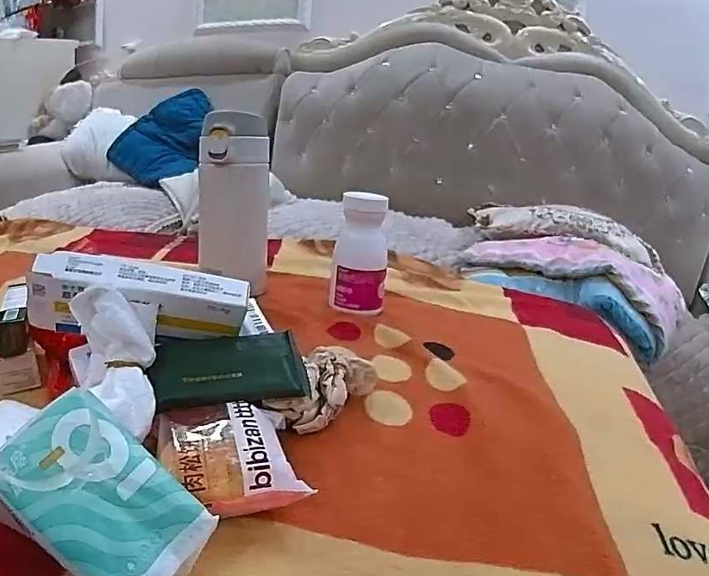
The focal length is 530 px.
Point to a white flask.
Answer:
(232, 203)

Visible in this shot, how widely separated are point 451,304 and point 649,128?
140.0cm

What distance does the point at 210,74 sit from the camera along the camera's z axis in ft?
6.176

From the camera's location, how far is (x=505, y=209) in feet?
4.217

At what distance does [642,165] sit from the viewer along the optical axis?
57.92 inches

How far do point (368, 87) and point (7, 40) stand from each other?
1.371 m

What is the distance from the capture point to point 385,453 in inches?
11.15

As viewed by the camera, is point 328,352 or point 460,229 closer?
point 328,352

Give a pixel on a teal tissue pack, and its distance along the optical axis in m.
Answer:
(103, 505), 0.160 m

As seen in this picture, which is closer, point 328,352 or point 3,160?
point 328,352

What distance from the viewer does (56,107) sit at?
1.884m

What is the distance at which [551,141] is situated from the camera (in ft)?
4.960

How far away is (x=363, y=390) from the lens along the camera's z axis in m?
0.337

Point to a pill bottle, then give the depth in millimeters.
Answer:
(361,255), 467 millimeters

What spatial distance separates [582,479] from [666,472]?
0.085 m

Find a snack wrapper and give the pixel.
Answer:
[232,458]

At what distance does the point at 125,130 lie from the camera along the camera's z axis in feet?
5.922

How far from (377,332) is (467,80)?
1377mm

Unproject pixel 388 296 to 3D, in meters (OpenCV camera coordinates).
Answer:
(0.034, 0.008, 0.533)

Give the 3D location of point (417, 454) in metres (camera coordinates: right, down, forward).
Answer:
(0.036, 0.091, 0.285)

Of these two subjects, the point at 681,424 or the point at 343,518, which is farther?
the point at 681,424
